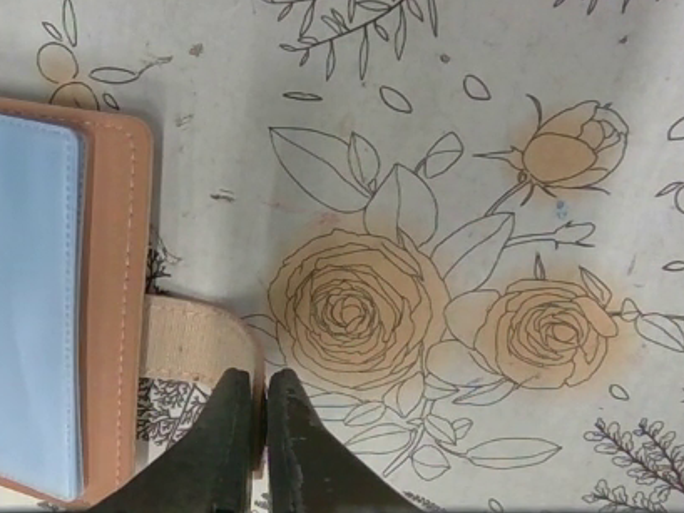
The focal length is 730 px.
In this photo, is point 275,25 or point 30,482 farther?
point 30,482

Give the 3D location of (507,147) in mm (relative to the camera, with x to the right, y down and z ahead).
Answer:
(32, -21, 148)

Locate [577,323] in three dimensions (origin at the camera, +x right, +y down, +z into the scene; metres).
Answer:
(0.049, 0.014, 0.157)

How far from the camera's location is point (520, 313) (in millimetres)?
158

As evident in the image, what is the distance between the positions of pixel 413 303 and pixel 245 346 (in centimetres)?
4.1

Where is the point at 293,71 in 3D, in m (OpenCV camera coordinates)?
(-0.010, -0.038, 0.149)

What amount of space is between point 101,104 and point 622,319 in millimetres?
121

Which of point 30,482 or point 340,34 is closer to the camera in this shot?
point 340,34

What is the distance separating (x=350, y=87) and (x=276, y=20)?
2.0 centimetres

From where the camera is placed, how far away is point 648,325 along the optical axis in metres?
0.155

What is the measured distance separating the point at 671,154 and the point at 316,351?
0.083 meters

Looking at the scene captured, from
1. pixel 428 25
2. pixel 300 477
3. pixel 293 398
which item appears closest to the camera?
pixel 300 477

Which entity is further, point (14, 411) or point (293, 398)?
point (14, 411)

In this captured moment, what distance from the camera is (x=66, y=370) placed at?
163 mm

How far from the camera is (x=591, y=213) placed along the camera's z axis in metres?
0.150

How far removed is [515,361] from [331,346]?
0.134ft

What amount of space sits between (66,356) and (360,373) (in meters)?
0.069

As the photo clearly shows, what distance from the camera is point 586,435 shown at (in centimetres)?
16.5

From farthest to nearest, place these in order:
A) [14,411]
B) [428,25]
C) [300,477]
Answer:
[14,411]
[428,25]
[300,477]

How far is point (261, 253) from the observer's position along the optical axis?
0.534ft

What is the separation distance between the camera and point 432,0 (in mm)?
141

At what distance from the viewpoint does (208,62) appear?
0.151 m

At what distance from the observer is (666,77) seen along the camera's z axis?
0.459 ft
